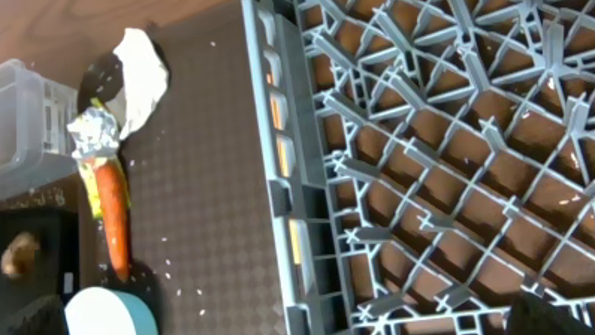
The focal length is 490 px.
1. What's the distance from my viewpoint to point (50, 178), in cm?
Looks like 63.5 centimeters.
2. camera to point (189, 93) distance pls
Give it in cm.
I'd estimate 55.3 centimeters.
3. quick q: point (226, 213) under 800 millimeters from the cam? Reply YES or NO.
YES
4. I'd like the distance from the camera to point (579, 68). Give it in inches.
That's 14.2 inches.
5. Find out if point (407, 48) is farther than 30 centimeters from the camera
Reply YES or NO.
YES
